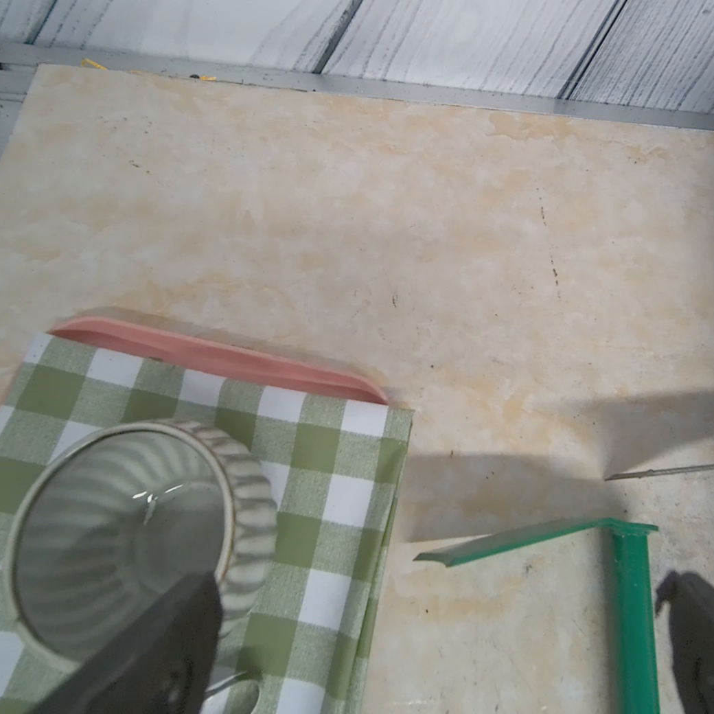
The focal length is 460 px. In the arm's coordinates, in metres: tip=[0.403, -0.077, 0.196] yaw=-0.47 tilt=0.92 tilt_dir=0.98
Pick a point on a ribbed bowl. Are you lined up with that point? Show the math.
Ribbed bowl: at (152, 506)
Spot straight below the gripper: (380, 567)
Gap right in the image ≈ -0.124 m
Gap up in the image ≈ 0.029 m
Image right, in the arm's axes = (cos(yaw), sin(yaw)) = (cos(-0.47), sin(-0.47)) = (0.892, -0.453)
Image up, in the arm's axes = (-sin(yaw), cos(yaw)) = (0.453, 0.892)
Move = gap right * image right + gap up * image up = -0.124 * (0.892, -0.453) + 0.029 * (0.453, 0.892) = (-0.097, 0.082) m
Target = tip + move = (0.403, -0.077) + (-0.097, 0.082) = (0.306, 0.005) m
Length of the move = sqrt((-0.097)^2 + 0.082^2) = 0.127 m
Lined up (within 0.02 m)? 0.127 >= 0.02, so no
